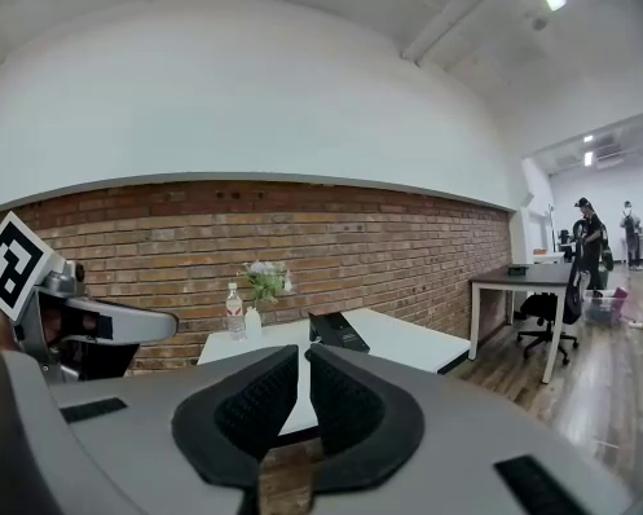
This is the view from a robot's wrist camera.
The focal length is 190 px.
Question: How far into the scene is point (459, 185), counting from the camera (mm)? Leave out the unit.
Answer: 1330

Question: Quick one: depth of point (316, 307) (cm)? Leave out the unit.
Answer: 98.2

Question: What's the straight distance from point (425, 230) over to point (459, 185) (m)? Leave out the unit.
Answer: 0.501

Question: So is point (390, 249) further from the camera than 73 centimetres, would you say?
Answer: Yes.

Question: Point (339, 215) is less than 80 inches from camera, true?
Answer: Yes.

